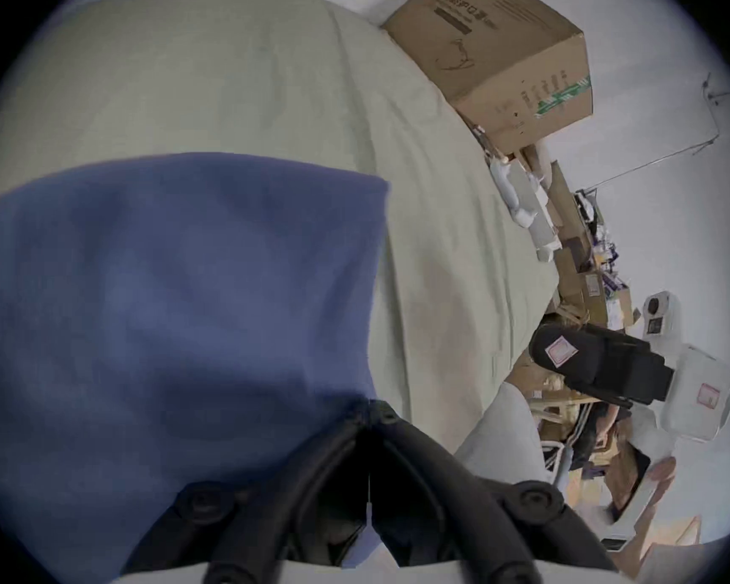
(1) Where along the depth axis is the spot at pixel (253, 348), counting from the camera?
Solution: About 9.3cm
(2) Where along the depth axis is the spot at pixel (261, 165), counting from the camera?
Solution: About 11.2cm
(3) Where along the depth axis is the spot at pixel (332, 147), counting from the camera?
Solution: About 15.3cm
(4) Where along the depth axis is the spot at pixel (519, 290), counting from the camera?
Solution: About 32.6cm
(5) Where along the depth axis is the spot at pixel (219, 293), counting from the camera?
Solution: About 8.9cm
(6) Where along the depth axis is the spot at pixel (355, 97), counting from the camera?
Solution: About 19.7cm
